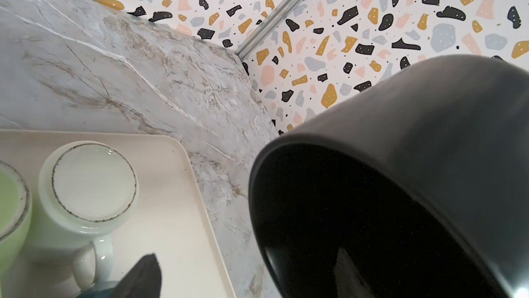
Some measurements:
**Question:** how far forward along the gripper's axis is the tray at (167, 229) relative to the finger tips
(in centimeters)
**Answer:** 18.6 cm.

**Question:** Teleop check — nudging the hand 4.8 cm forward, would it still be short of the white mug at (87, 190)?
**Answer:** Yes.

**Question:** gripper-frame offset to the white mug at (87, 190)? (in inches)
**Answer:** Left 5.3 in, then down 2.7 in, then forward 4.4 in.

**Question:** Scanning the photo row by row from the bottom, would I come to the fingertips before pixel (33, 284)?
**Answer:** No.

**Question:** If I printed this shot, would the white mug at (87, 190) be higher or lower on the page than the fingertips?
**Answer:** Higher.

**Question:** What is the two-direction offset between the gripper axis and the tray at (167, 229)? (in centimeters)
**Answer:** Left 10.6 cm, then down 19.5 cm.

